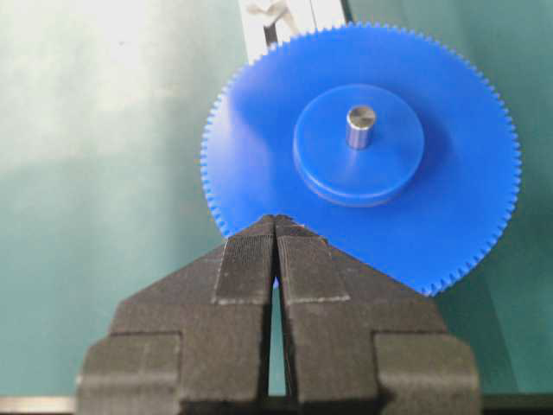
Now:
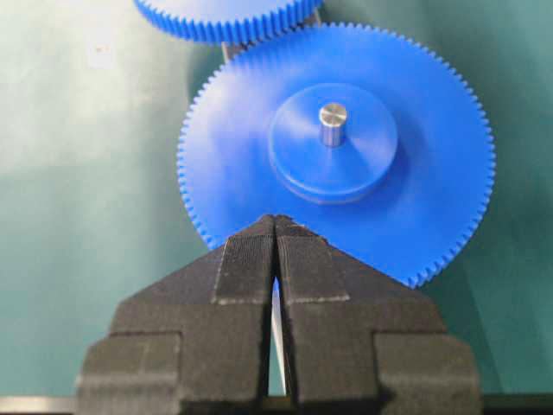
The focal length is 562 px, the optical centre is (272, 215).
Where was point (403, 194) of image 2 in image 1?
[429, 199]
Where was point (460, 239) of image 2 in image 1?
[484, 246]
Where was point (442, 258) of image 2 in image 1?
[466, 265]
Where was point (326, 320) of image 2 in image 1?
on the gripper
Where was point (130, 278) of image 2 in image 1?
[148, 274]
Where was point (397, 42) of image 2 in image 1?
[426, 44]
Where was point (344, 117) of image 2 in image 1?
[372, 120]
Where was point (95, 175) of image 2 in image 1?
[115, 170]
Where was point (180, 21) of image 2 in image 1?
moved
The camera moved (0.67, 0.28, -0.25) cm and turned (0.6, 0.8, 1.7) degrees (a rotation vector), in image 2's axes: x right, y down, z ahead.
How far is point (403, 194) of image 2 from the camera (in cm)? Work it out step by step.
Match in image 1: (429, 199)
Lens distortion: small
Without the rotation = (429, 199) rotated by (-0.6, -0.8, -1.7) degrees = (420, 200)
Shift in x = 420 − 403 = 17 px
Pixels from centre = 420 − 272 = 148 px
Depth = (focal length × move right − pixels from centre × move ahead) ÷ shift = (562 × 0.67 − 148 × (-0.25)) ÷ 17 = (376.54 − (-37)) ÷ 17 = 413.54 ÷ 17 = 24.3 cm
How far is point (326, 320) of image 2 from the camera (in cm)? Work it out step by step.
Match in image 1: it moves with the camera, so can't triangulate
Depth by eye ≈ 8.9 cm
